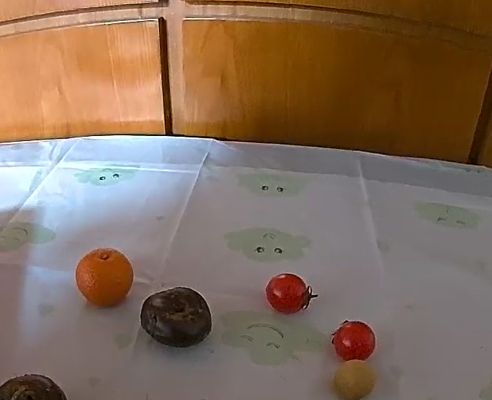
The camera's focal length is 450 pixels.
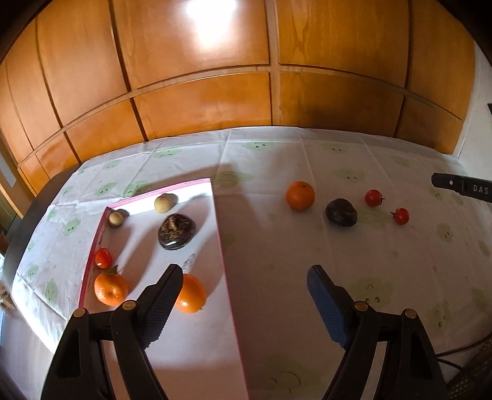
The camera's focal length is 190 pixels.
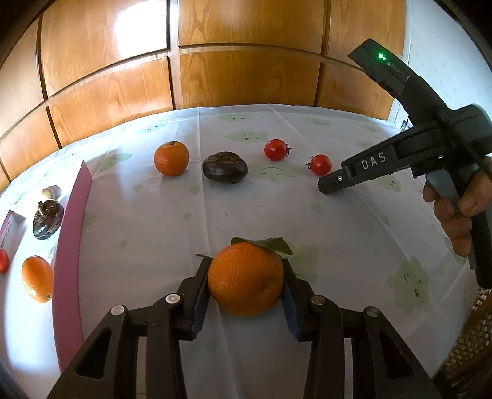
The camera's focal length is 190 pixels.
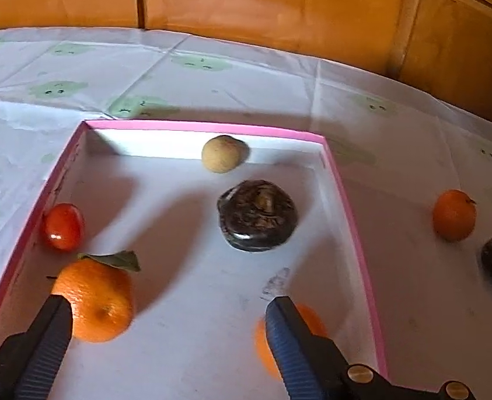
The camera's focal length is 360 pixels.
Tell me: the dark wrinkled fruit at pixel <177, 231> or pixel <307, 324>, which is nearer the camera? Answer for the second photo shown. Pixel <307, 324> sits closer.
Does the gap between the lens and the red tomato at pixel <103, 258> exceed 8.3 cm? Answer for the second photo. yes
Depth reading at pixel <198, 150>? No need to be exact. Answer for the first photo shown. Looks like 49 cm.
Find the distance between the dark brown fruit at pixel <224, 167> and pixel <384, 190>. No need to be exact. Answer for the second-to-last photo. It's about 21 cm.
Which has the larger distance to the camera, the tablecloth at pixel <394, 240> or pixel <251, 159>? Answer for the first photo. I'd go with pixel <251, 159>.
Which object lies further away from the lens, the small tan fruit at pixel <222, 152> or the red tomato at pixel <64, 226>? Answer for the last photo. It would be the small tan fruit.
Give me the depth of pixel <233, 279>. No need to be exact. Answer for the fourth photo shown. That's 20 cm.
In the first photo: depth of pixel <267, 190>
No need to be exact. Approximately 43 cm.
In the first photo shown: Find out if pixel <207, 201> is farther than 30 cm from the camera yes
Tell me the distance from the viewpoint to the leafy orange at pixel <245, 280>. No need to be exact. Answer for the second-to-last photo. The camera is 8 cm from the leafy orange at pixel <245, 280>.
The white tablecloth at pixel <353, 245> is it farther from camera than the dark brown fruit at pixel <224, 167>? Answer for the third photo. no
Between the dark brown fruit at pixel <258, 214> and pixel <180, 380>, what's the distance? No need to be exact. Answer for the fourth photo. About 10 cm, straight-line.
